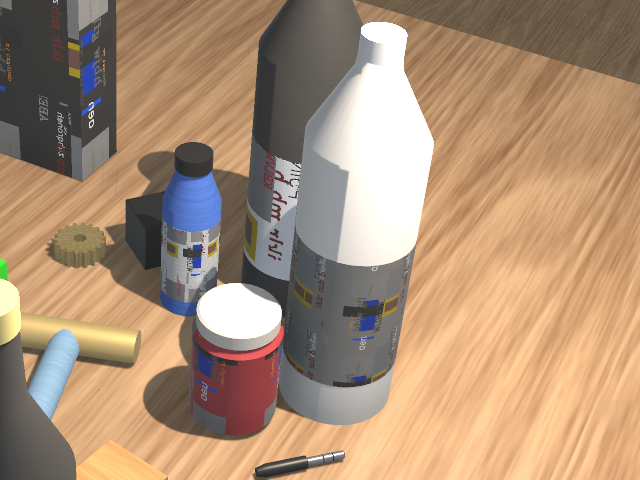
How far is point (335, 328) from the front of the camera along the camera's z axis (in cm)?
87.9

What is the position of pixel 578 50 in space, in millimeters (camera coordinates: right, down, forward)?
(602, -441, 2856)

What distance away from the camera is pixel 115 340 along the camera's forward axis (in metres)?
0.953

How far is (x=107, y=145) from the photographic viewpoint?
1.182 m

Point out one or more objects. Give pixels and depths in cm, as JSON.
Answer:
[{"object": "gear", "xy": [79, 245], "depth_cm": 105.6}, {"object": "plug", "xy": [296, 464], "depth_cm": 88.9}]

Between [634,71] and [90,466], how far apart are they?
223.3 centimetres

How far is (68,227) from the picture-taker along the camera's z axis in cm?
107.5

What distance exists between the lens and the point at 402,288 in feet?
2.889

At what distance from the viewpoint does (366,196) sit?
809 millimetres

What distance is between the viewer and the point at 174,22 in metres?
1.434

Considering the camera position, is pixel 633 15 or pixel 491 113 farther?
pixel 633 15

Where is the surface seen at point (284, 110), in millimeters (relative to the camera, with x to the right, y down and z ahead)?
(-26, -97, 916)

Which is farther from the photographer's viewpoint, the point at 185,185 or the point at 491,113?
the point at 491,113

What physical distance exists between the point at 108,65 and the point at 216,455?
41.2 cm

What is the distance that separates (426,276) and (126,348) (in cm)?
28.8

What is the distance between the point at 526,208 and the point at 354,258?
40.0 centimetres

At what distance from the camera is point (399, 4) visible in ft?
9.707
